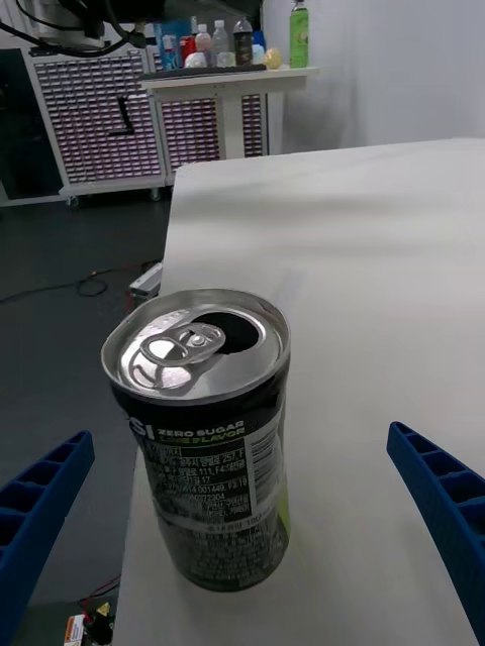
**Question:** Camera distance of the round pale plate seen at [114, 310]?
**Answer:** Not visible

**Question:** Need the farther of point [83, 207] and point [195, 442] from the camera.
**Answer:** Point [83, 207]

**Question:** Where in the image can you see any aluminum can?
**Answer:** [202, 443]

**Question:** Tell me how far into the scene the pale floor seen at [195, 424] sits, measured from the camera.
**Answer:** No pale floor in view

